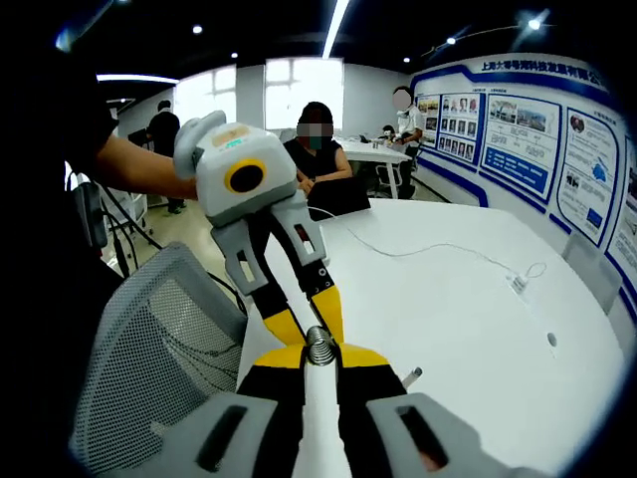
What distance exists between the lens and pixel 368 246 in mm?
487

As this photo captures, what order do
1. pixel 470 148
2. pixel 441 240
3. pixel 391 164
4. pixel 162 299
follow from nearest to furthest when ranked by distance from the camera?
pixel 162 299
pixel 441 240
pixel 391 164
pixel 470 148

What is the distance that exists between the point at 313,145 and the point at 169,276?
992mm

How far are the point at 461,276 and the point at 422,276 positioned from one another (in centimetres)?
10.4

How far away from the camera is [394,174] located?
2.270m

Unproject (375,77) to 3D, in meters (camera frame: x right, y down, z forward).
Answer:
(1.165, -3.689, 3.355)

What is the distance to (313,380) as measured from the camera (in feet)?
0.735

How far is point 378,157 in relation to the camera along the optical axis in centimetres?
195.0

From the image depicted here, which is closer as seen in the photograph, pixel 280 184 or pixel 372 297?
pixel 280 184

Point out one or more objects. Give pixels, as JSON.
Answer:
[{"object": "spring", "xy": [318, 345]}]

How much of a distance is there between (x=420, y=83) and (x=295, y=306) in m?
4.814

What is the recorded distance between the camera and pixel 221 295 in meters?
0.281

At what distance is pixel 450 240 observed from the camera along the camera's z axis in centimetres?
51.8

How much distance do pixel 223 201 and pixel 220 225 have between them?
29 mm

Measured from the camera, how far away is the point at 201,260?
1694 mm

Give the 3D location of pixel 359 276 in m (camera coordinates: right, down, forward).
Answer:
(0.072, 0.057, 0.398)

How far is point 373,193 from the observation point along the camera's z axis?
2.464m

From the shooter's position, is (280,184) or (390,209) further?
(390,209)
